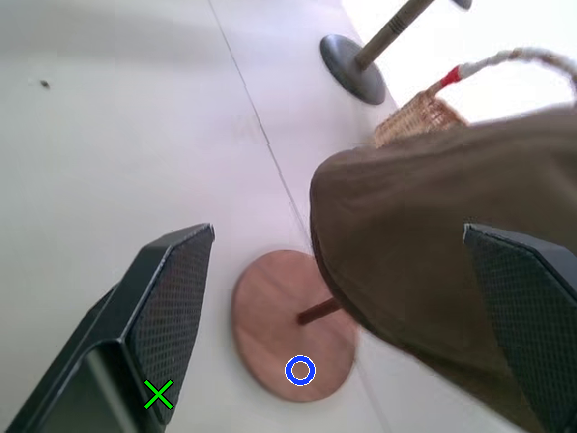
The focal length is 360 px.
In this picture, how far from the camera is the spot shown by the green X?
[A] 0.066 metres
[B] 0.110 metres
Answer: A
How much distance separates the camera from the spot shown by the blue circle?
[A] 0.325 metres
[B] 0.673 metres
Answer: A
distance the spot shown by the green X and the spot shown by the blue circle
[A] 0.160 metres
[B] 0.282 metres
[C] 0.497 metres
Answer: B
